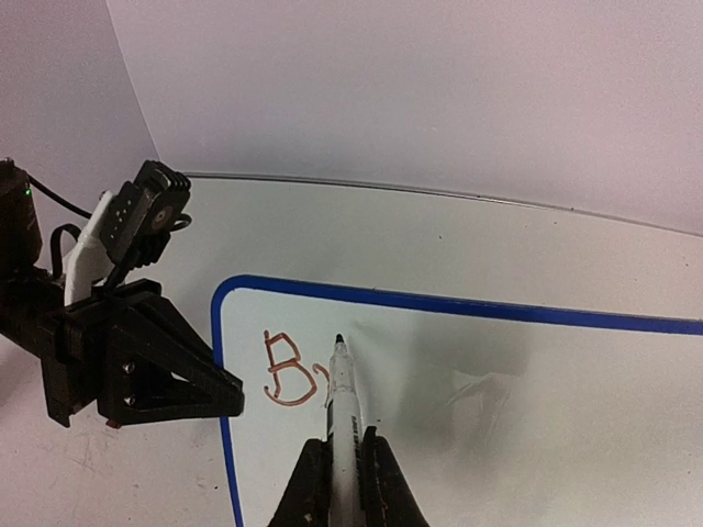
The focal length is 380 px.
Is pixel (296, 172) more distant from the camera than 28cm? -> Yes.
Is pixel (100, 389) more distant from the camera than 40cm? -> No.
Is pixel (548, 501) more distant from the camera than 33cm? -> No.
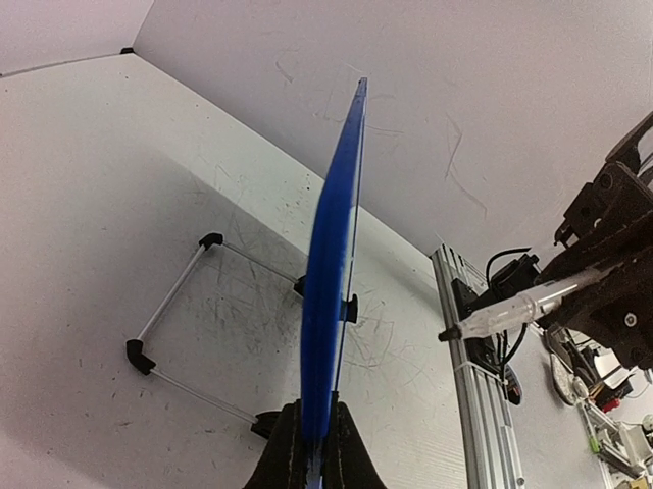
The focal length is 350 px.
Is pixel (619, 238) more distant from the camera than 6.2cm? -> Yes.
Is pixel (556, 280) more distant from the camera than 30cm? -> No.
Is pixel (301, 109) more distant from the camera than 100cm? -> No.
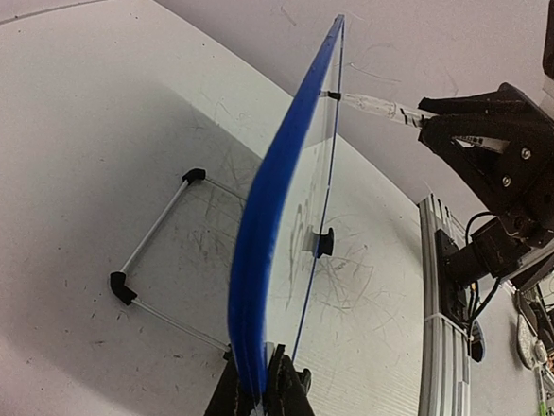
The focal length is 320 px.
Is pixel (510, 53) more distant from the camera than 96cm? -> No.
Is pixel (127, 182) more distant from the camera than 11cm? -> Yes.
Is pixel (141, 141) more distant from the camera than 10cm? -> Yes.
